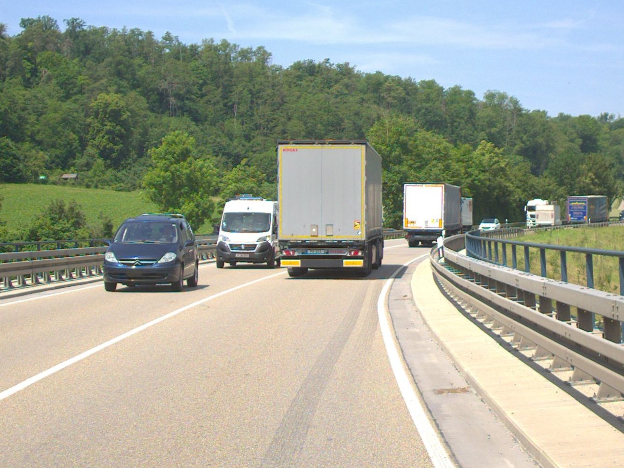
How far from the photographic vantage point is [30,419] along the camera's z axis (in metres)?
12.3

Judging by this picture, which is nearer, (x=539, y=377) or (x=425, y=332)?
(x=539, y=377)

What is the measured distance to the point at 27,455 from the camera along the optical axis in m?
10.4

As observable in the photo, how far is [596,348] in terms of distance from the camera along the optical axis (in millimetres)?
12201

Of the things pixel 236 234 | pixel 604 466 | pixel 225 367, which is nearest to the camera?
pixel 604 466

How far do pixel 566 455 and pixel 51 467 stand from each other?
3.18m

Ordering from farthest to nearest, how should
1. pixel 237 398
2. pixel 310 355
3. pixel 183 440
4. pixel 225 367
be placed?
pixel 310 355 > pixel 225 367 > pixel 237 398 > pixel 183 440

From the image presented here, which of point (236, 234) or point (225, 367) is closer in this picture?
point (225, 367)

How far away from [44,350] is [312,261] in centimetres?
2630

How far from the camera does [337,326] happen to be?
23.6 meters

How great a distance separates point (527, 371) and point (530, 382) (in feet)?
3.22

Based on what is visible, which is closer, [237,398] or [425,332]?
[237,398]

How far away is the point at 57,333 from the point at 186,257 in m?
16.5

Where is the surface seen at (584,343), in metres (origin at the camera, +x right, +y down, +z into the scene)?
(2.18, 0.87, 12.81)

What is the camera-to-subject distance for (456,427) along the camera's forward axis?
11857mm

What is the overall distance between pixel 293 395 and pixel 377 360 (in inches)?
151

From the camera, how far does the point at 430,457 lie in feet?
34.2

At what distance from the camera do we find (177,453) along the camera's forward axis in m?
10.6

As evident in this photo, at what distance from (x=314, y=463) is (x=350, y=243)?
3861 centimetres

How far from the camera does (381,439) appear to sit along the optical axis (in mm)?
11330

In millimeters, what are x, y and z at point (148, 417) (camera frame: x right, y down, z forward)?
(-1273, 1419, 12505)

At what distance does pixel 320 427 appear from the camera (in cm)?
1198

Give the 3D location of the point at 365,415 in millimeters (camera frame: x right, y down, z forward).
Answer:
(420, 1427, 12699)
